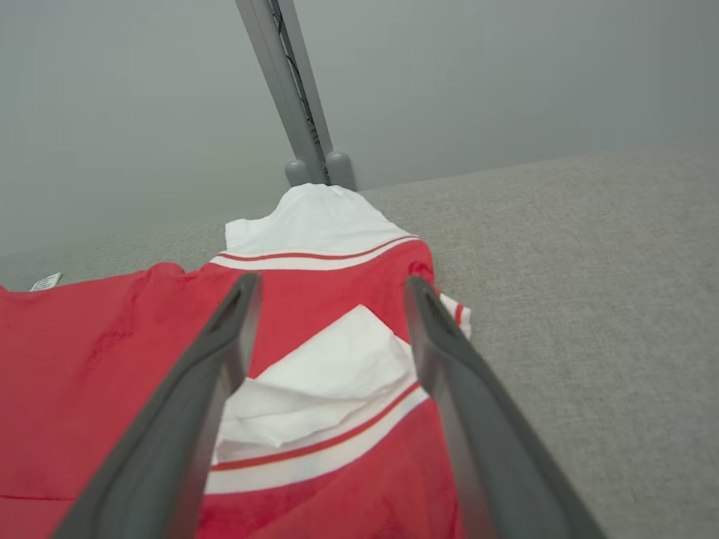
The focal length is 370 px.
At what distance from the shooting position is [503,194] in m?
0.29

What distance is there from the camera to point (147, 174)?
0.61m

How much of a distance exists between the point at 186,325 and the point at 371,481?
0.553ft

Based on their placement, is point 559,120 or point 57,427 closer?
point 57,427

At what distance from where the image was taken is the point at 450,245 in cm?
25.8

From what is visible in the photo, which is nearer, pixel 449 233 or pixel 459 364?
pixel 459 364

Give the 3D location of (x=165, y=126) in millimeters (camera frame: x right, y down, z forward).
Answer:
(-299, -221, 544)

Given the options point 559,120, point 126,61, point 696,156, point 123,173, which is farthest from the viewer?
point 123,173

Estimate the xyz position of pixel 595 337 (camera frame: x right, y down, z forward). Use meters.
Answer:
(0.121, 0.035, 0.195)

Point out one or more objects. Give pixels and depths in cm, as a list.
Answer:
- grey metal post (289, 92): 51.2 cm

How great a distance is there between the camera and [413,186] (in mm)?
324

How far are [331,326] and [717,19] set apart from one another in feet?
1.91

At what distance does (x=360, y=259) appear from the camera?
249 millimetres

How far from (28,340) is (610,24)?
2.219 feet

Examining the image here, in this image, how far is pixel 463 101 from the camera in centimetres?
51.6

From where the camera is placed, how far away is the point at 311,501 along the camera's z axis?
149mm

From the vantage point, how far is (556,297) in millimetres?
214

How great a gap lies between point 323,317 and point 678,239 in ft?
0.72
